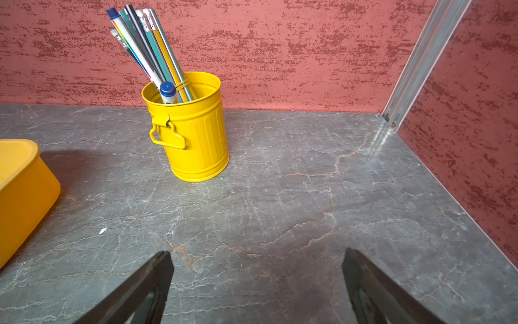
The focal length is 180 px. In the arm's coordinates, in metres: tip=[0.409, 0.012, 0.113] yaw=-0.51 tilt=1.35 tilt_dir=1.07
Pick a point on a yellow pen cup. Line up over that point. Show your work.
Yellow pen cup: pixel (199, 140)
Going straight down, the gripper lands at: (257, 316)
Gap right in the picture ≈ -0.072 m
Gap up in the picture ≈ 0.144 m
Picture right, in the arm's axes = (cos(yaw), sin(yaw)) = (cos(-0.51), sin(-0.51)) = (0.873, -0.488)
Picture up, in the arm's axes = (-sin(yaw), cos(yaw)) = (0.488, 0.873)
Move = gap right · picture right + gap up · picture up = -0.072 · (0.873, -0.488) + 0.144 · (0.488, 0.873) = (0.007, 0.161) m
New position = tip + move = (0.409, 0.012) + (0.007, 0.161) = (0.416, 0.173) m
Length of the move = √(0.007² + 0.161²) = 0.161 m
Already lined up (within 0.02 m)? 0.161 ≥ 0.02, so no
